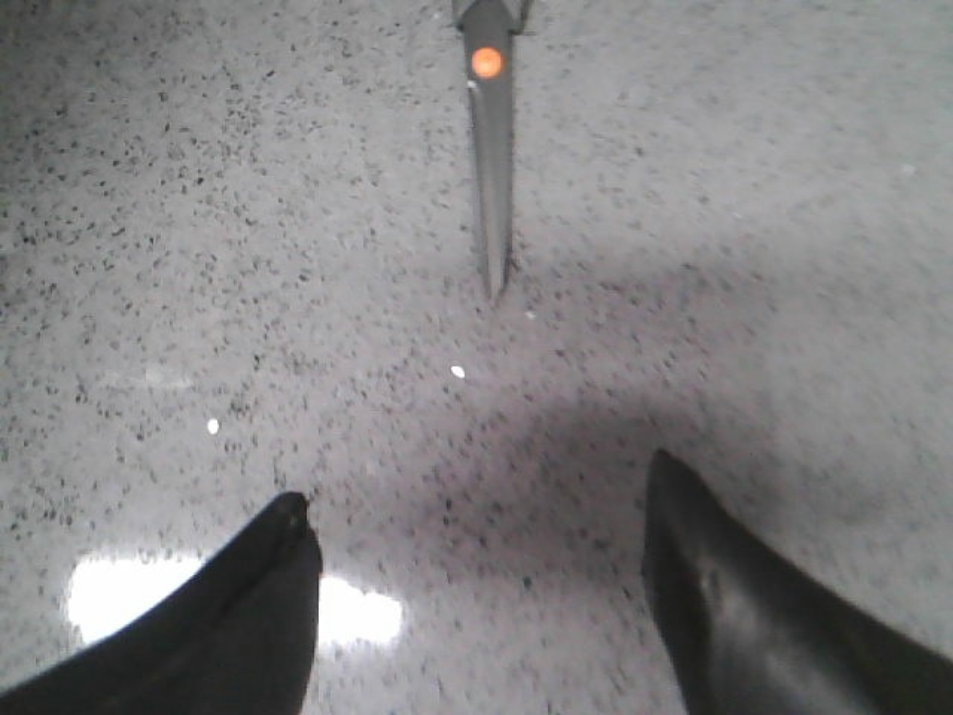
### how far ahead of the gripper tips is the scissors along its axis
Use a full sentence.
The approach depth from the fingertips to the scissors is about 6.8 inches.

### In the wrist-mounted camera's frame, is an up or a down shift needed to point at the scissors? Use a full sentence.
For the fingers to point right at the scissors, the wrist-cam view says move up.

